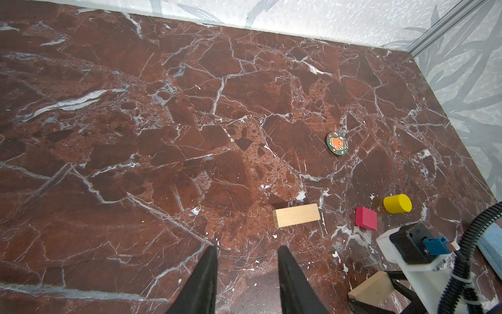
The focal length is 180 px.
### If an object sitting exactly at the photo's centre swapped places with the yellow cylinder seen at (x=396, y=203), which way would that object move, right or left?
right

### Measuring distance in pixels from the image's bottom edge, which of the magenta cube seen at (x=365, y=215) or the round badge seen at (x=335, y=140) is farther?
the round badge

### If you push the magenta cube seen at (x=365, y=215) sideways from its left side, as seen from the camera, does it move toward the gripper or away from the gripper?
away from the gripper

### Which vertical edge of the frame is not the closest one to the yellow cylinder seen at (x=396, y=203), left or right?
left

